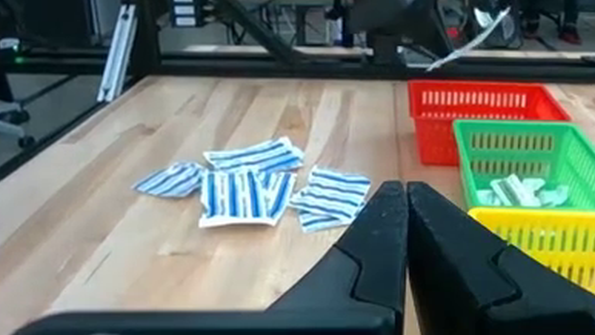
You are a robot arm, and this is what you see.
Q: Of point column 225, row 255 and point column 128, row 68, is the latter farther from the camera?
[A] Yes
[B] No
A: A
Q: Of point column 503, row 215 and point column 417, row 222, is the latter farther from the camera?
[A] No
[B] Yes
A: A
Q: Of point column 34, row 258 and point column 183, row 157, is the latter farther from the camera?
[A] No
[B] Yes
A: B
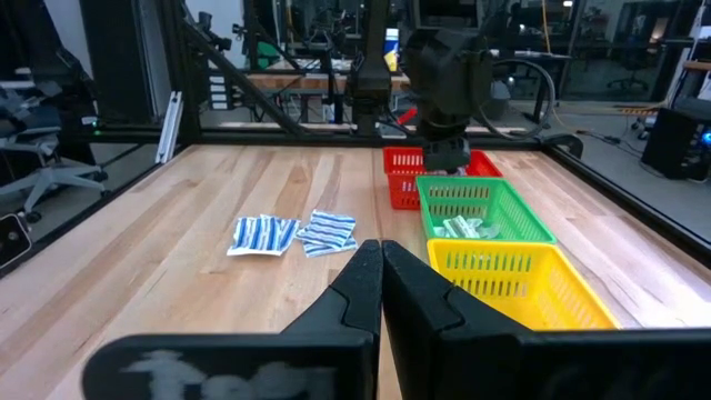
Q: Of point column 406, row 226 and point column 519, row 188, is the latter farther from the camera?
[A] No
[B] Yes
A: B
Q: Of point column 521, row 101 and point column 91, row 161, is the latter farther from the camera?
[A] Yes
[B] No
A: B
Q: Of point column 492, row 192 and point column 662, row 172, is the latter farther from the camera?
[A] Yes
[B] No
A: A
